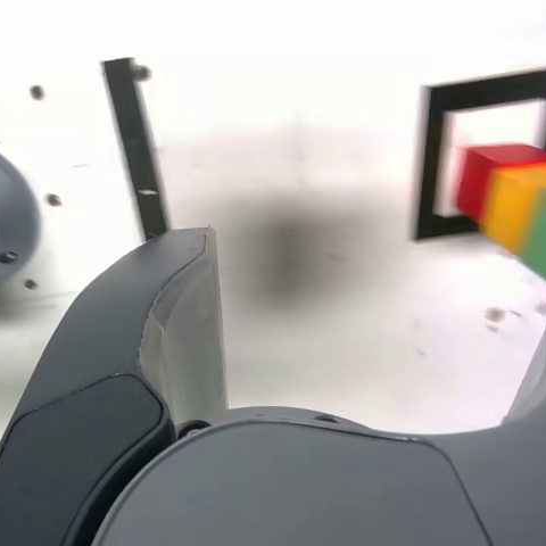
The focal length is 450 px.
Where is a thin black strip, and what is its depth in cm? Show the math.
Pixel: (131, 122)
Opposite edges: (124, 151), (151, 144)
Span in pixels = √((151 - 124)² + (151 - 144)²) = 28 px
Actual span ≈ 1.7 cm
Depth = focal length · actual span / span in pixels = 450 · 1.7 / 28 = 27.3 cm
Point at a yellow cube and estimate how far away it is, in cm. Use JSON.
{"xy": [515, 188], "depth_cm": 24.4}
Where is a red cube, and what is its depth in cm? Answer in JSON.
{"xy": [480, 158], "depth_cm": 27.4}
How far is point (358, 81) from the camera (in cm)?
26.3
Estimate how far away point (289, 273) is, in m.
0.33
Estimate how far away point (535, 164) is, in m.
0.26
